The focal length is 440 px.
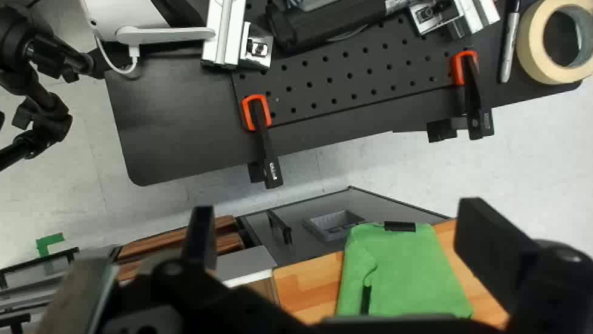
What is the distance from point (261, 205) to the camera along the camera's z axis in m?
1.25

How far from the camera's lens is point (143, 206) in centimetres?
118.6

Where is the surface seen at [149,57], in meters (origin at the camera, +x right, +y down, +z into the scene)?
(-0.169, -0.126, 0.499)

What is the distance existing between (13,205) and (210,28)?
94.6cm

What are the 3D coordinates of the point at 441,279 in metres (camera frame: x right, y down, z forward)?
(0.235, 0.184, 0.741)

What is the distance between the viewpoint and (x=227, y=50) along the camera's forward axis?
48.0cm

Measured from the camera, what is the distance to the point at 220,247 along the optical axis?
0.93m

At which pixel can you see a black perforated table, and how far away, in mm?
(182,125), 513 mm

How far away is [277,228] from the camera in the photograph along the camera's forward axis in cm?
95.1

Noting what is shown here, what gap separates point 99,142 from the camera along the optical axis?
115.4 cm

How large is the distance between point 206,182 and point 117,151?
252 millimetres

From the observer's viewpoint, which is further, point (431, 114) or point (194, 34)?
point (431, 114)

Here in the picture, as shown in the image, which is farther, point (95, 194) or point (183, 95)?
point (95, 194)

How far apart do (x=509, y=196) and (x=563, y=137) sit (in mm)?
247

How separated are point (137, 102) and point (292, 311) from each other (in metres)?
0.40

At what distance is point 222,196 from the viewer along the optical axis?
122.5 centimetres

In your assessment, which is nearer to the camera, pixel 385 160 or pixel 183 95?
pixel 183 95

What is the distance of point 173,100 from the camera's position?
1.669 ft
